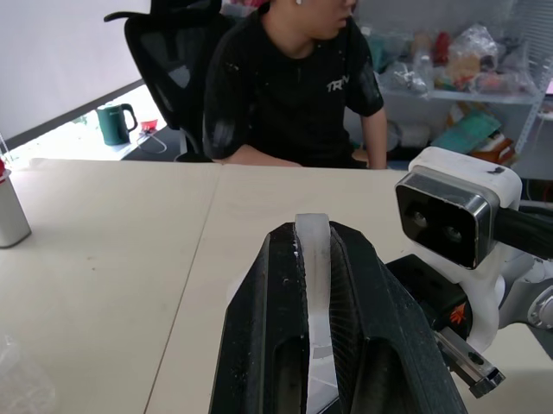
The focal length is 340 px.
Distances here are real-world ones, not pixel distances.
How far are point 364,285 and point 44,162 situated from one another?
2.402 ft

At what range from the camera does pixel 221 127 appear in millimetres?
837

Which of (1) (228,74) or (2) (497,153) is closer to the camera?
(1) (228,74)

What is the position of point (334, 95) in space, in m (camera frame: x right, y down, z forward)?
(0.152, -0.302, 0.898)

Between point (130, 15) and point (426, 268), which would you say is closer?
point (426, 268)

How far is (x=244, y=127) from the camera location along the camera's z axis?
2.812ft

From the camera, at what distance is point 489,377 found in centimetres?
13.2

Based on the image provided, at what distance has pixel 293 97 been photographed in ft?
2.837

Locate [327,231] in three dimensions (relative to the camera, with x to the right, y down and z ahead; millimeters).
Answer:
(13, 6, 91)

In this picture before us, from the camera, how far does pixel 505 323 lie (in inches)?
8.53

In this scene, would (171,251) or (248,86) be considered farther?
(248,86)

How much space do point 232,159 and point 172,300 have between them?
54.1 cm

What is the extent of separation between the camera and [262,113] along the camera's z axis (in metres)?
0.875

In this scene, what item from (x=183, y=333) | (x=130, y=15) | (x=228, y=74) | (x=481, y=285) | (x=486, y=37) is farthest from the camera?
(x=486, y=37)

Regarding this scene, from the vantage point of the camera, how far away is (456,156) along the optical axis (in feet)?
0.507

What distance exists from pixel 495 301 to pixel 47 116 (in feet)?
3.795

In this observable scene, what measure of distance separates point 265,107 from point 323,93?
156mm

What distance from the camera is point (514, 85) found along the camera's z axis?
4.522 ft

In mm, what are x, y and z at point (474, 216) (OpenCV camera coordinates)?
(79, 3, 136)

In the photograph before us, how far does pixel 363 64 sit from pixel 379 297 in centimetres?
95.5

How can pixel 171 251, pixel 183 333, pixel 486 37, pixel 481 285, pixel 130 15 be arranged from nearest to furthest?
pixel 481 285
pixel 183 333
pixel 171 251
pixel 130 15
pixel 486 37

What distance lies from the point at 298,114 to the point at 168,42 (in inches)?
18.48

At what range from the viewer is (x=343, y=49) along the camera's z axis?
34.29 inches
